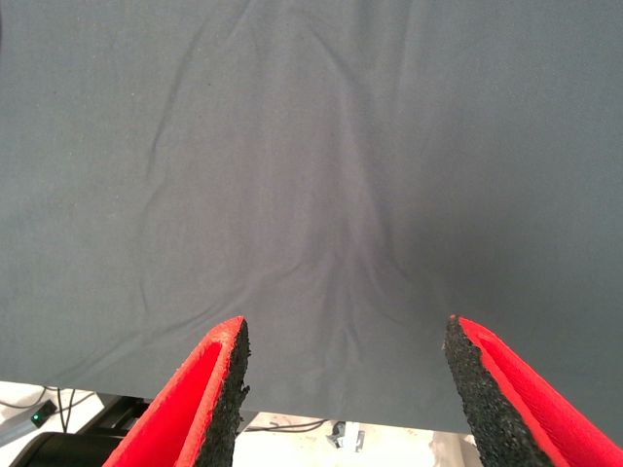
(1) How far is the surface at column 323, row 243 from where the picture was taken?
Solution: around 28.1 cm
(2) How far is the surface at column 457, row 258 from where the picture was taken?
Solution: around 28.4 cm
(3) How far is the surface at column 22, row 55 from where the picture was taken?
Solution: around 24.3 cm
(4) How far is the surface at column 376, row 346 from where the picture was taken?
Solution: around 30.5 cm
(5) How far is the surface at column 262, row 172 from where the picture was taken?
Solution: around 26.6 cm
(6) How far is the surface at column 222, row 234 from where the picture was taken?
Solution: around 27.8 cm
